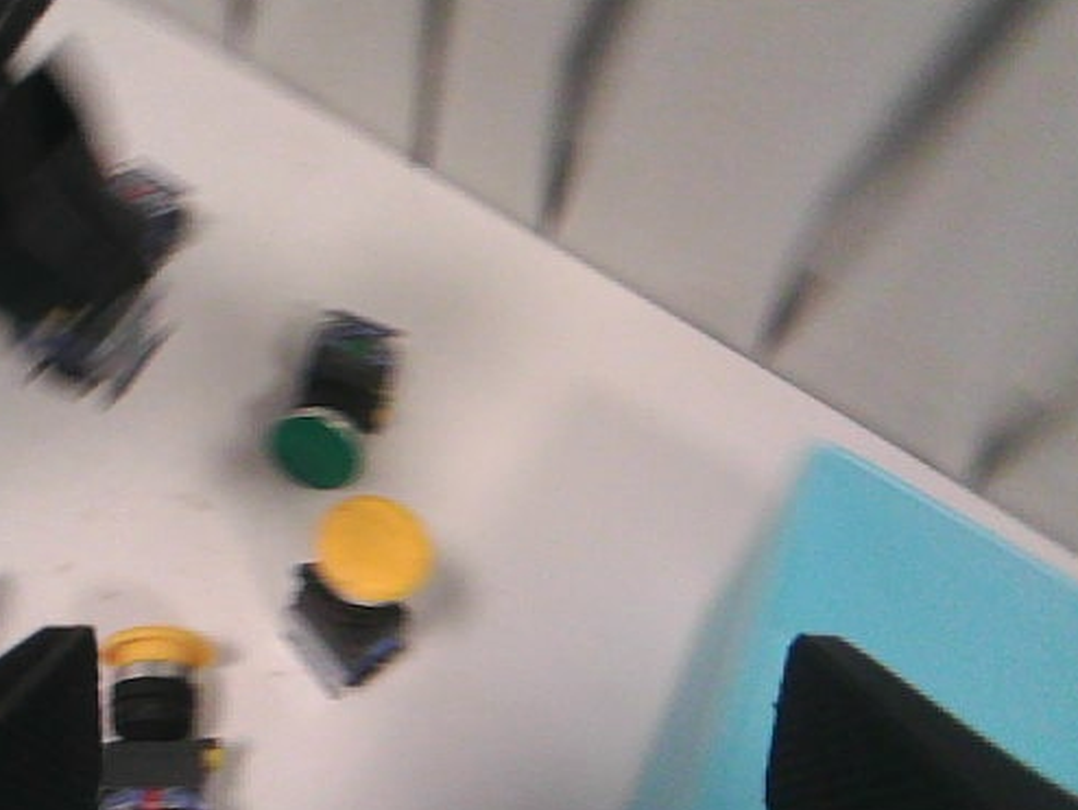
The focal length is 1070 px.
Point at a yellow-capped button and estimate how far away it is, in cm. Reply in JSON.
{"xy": [372, 540], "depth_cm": 34.7}
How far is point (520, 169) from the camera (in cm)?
55.7
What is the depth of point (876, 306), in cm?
49.7
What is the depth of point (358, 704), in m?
0.399
